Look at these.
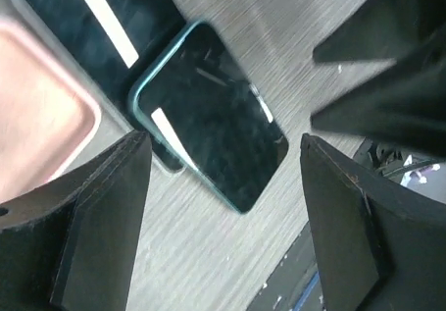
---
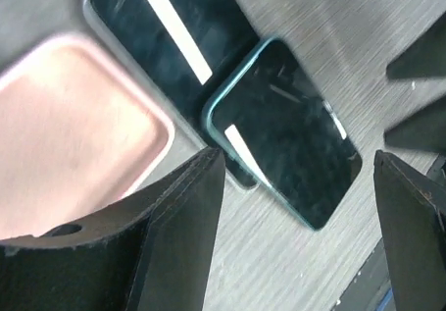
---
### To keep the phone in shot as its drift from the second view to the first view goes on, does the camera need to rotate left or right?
Left

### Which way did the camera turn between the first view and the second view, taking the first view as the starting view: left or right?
Left

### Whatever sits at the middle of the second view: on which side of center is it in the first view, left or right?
Left

